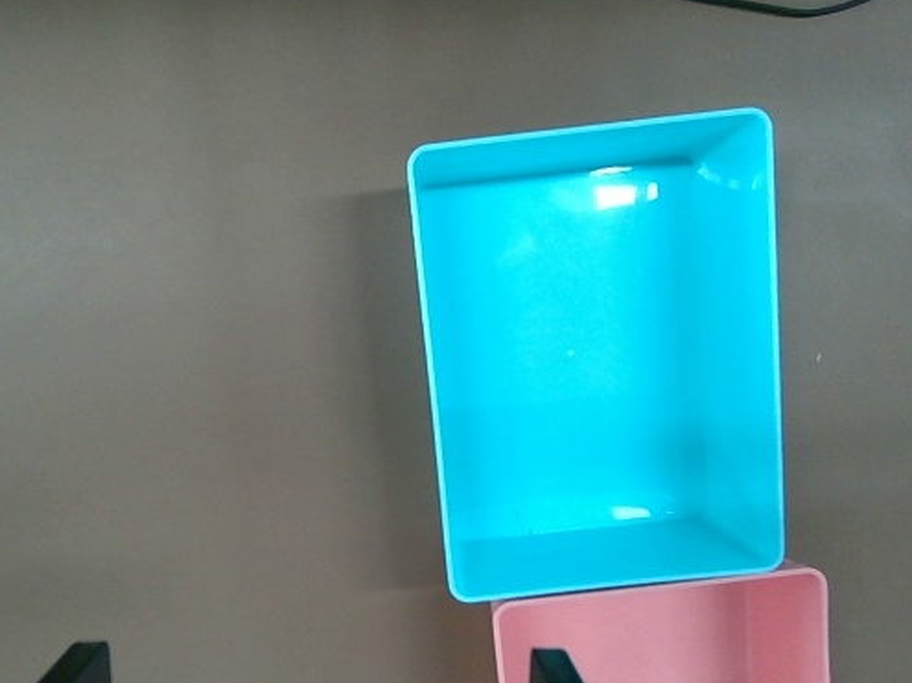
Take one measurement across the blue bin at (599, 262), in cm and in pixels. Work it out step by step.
Physical span ~ 25.5 cm
Edge pixels: (427, 373), (776, 338)
Span in the image = sqrt((776 - 427)**2 + (373 - 338)**2) = 351 px
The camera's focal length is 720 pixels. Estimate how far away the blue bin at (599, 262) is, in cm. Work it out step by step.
Depth = focal length * physical span / span in the image = 720 * 25.5 / 351 = 52.3 cm
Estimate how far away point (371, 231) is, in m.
0.575
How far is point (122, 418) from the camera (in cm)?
60.0
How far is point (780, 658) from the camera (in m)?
0.569
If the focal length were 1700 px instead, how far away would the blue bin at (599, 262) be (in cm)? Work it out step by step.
Depth = focal length * physical span / span in the image = 1700 * 25.5 / 351 = 123.5 cm
